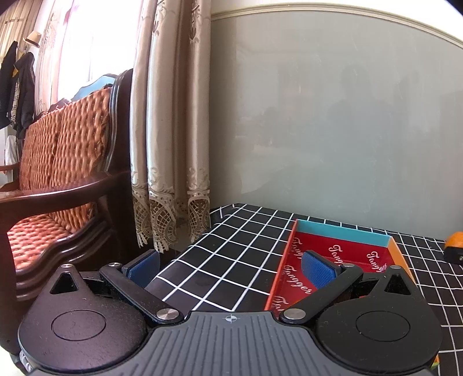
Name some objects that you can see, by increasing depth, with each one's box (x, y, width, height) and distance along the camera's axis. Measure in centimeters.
1. red open box: [265, 220, 149, 97]; 28.7 cm
2. beige curtain: [130, 0, 81, 252]; 46.4 cm

